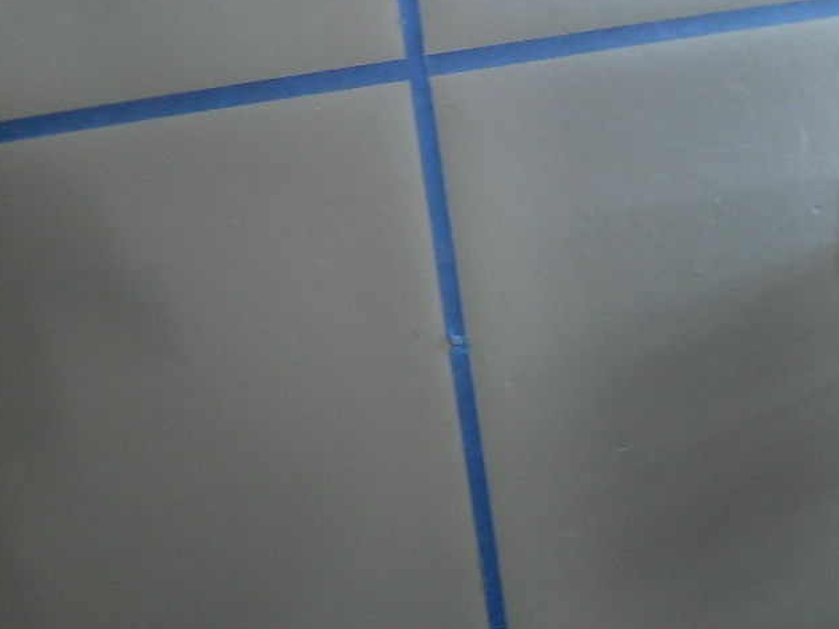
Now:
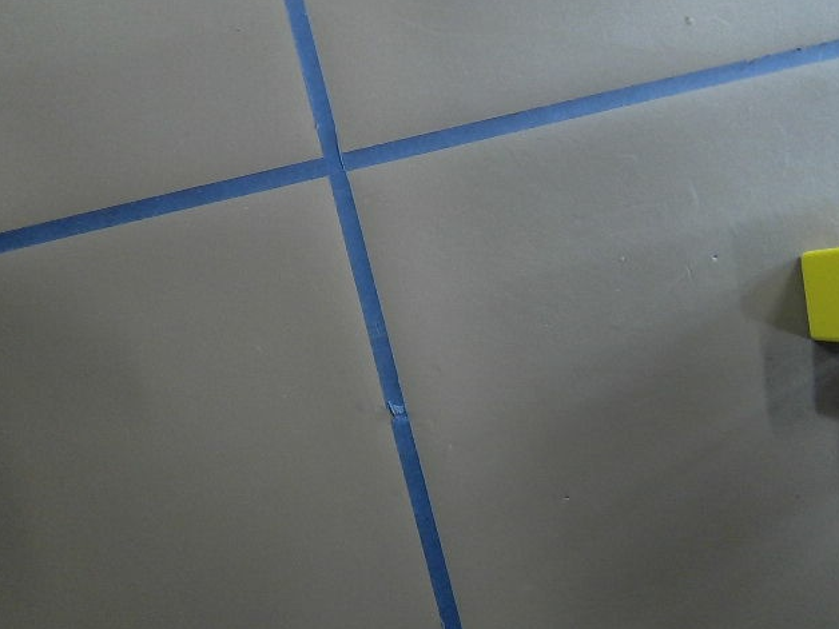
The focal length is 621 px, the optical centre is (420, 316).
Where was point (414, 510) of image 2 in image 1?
[465, 444]
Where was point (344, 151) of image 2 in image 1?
[428, 53]
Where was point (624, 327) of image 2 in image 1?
[708, 276]
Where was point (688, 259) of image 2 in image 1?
[787, 209]
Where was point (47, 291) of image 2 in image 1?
[100, 180]
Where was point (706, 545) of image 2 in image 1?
[759, 508]
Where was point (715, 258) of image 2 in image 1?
[816, 210]
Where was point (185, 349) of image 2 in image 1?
[241, 255]
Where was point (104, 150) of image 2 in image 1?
[169, 29]
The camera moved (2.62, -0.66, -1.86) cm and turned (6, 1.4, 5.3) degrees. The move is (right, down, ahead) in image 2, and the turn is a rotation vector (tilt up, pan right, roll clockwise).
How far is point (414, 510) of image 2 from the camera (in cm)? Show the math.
Same point in image 1: (465, 444)
Lens distortion: small
With the camera's turn undone = (465, 444) rotated by (-6, -1.4, -5.3) degrees = (466, 509)
Disparity in x = 466 − 414 = 52 px
Pixels from centre = 466 − 420 = 46 px
Depth = (focal length × move right − pixels from centre × move ahead) ÷ disparity = (621 × 2.62 − 46 × (-1.86)) ÷ 52 = (1627.02 − (-85.56)) ÷ 52 = 1712.58 ÷ 52 = 32.9 cm
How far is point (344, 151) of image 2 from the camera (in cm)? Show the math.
Same point in image 1: (428, 53)
Lens distortion: small
With the camera's turn undone = (428, 53) rotated by (-6, -1.4, -5.3) degrees = (392, 128)
Disparity in x = 392 − 344 = 48 px
Pixels from centre = 392 − 420 = -28 px
Depth = (focal length × move right − pixels from centre × move ahead) ÷ disparity = (621 × 2.62 − (-28) × (-1.86)) ÷ 48 = (1627.02 − 52.08) ÷ 48 = 1574.94 ÷ 48 = 32.8 cm
